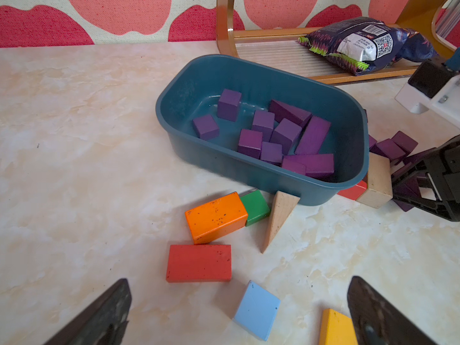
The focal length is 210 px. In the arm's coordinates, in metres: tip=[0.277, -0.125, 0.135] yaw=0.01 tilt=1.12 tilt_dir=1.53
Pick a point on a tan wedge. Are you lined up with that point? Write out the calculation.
Tan wedge: at (279, 217)
Spot straight below the gripper: (223, 313)
Error right in the picture ≈ 0.053 m
Error up in the picture ≈ 0.076 m
Picture right, in the arm's axes = (cos(yaw), sin(yaw)) = (cos(0.01), sin(0.01)) = (1.000, 0.010)
Picture up, in the arm's axes = (-sin(yaw), cos(yaw)) = (-0.010, 1.000)
Move = error right × picture right + error up × picture up = 0.053 × (1.000, 0.010) + 0.076 × (-0.010, 1.000) = (0.052, 0.077) m
Target = tip + move = (0.277, -0.125) + (0.052, 0.077) = (0.329, -0.048) m
Length of the move = √(0.052² + 0.077²) = 0.093 m
Lined up (within 0.02 m)? 0.093 ≥ 0.02, so no
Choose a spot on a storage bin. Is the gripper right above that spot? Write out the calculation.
Storage bin: at (166, 111)
Spot straight below the gripper: (223, 313)
Error right in the picture ≈ -0.078 m
Error up in the picture ≈ 0.187 m
Picture right, in the arm's axes = (cos(yaw), sin(yaw)) = (cos(0.01), sin(0.01)) = (1.000, 0.010)
Picture up, in the arm's axes = (-sin(yaw), cos(yaw)) = (-0.010, 1.000)
Move = error right × picture right + error up × picture up = -0.078 × (1.000, 0.010) + 0.187 × (-0.010, 1.000) = (-0.080, 0.186) m
Target = tip + move = (0.277, -0.125) + (-0.080, 0.186) = (0.197, 0.061) m
Length of the move = √((-0.080)² + 0.186²) = 0.202 m
Lined up (within 0.02 m)? 0.202 ≥ 0.02, so no
